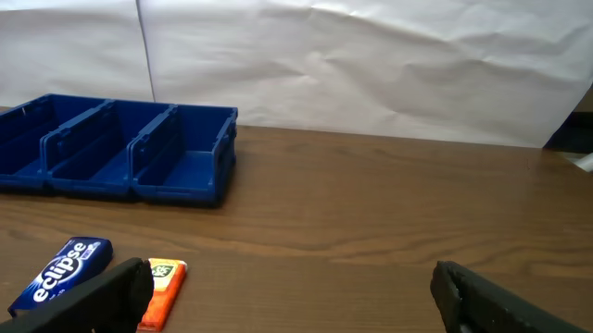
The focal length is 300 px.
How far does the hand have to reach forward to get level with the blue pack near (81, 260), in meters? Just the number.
0.120

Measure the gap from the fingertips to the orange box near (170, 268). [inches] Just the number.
8.7

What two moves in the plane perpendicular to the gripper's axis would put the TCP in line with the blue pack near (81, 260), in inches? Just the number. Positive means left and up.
7.6, -4.9

